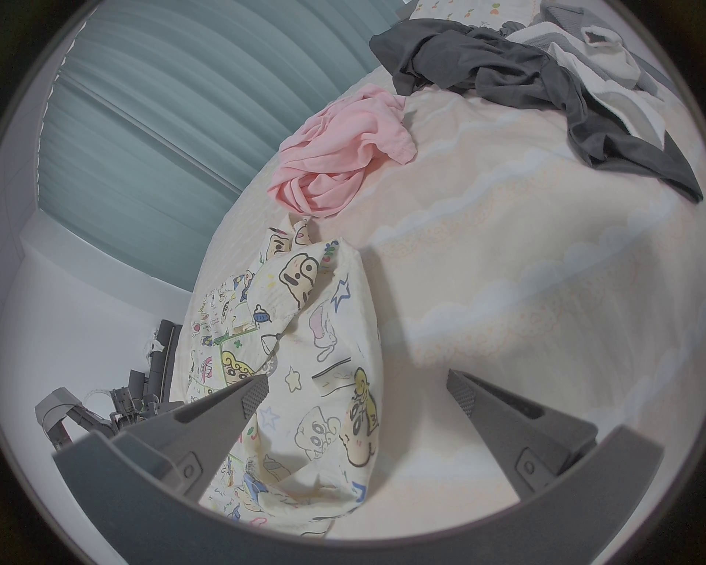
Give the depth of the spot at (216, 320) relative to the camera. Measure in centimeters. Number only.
35.5
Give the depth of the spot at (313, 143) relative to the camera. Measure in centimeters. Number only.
18.9
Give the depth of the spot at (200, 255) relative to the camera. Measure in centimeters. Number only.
159.9
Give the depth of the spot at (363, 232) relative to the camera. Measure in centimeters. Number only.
16.8
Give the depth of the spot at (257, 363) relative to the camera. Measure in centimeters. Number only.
16.9
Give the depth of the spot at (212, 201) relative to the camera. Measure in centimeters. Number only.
121.7
